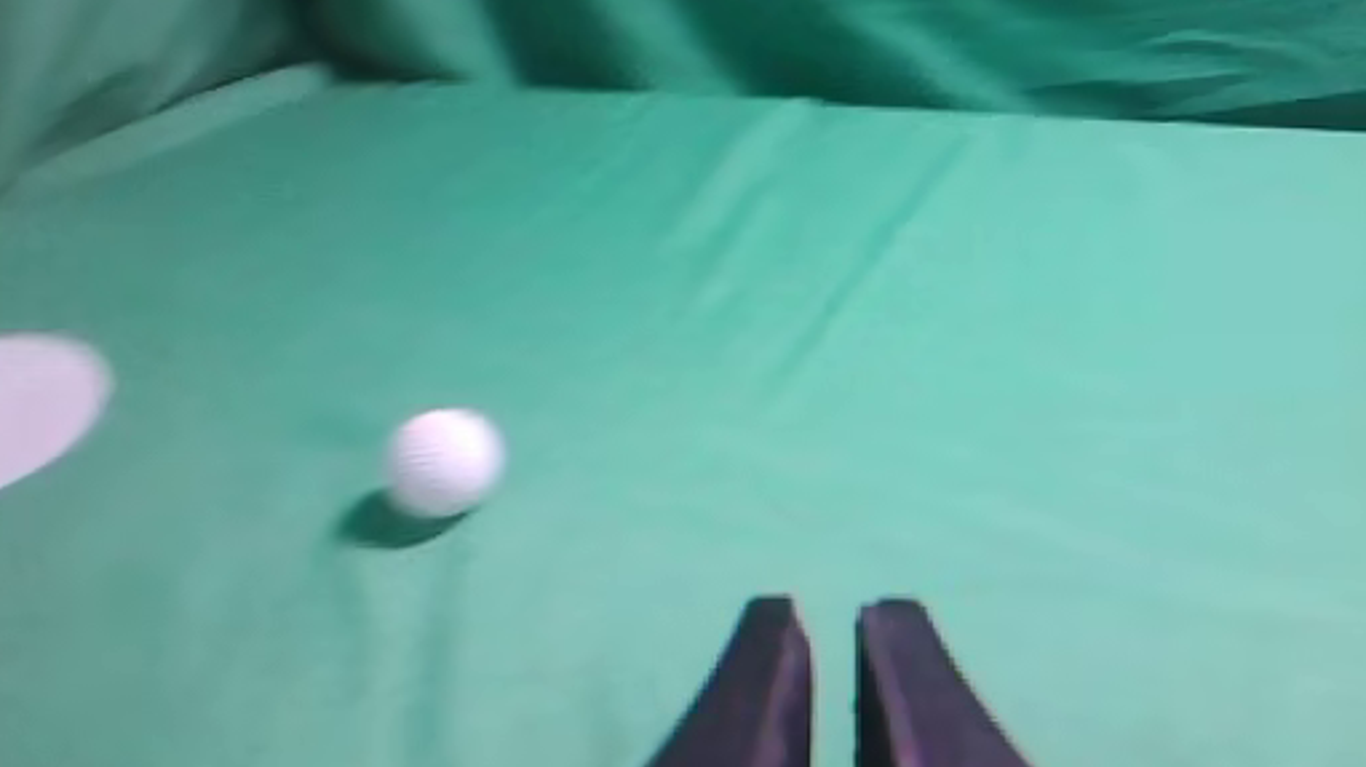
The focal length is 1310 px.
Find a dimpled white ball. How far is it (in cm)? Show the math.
Pixel: (442, 455)
Opposite edges: (388, 463), (503, 463)
Size in the image = 503 - 388 = 115 px
True size ~ 4.1 cm
Depth = focal length * true size / size in the image = 1310 * 4.1 / 115 = 46.7 cm
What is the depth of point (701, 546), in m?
0.464
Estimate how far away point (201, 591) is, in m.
0.485
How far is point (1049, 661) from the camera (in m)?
0.395
